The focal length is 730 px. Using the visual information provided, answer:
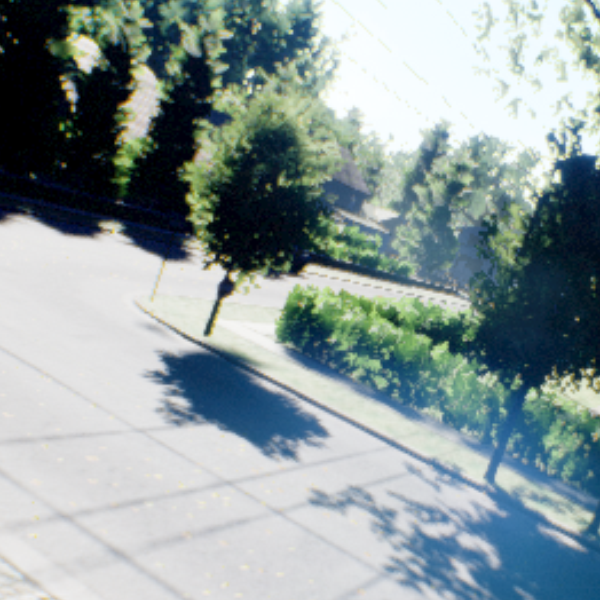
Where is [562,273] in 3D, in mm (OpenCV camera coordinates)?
(5059, -496, 13422)

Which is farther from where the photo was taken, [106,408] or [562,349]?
[562,349]

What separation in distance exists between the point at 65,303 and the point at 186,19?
237 feet

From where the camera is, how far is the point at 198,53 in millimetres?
39684

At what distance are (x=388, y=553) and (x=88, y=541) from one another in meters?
3.98

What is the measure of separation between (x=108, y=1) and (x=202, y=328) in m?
23.6

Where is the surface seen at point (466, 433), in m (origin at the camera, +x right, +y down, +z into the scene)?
(4.22, 3.40, 17.80)

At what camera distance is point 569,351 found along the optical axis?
13.8m

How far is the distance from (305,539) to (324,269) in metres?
40.2

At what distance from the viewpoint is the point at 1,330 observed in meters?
14.6

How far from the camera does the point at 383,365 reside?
753 inches

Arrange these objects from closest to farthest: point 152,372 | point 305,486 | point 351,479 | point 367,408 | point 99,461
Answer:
1. point 99,461
2. point 305,486
3. point 351,479
4. point 152,372
5. point 367,408

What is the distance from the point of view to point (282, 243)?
56.7ft

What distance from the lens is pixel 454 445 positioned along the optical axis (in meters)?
16.4

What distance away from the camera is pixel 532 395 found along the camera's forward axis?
56.8ft

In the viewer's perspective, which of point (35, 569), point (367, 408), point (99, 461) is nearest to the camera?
point (35, 569)

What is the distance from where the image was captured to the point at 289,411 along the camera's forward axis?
15.4 m

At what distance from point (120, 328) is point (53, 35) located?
20.1 m

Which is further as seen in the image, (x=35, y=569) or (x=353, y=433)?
(x=353, y=433)

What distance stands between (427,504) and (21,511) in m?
6.55

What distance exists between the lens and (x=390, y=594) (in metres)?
8.87

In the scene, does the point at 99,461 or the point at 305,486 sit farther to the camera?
the point at 305,486

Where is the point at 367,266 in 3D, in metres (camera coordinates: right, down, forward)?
(5.51, -2.39, 56.31)
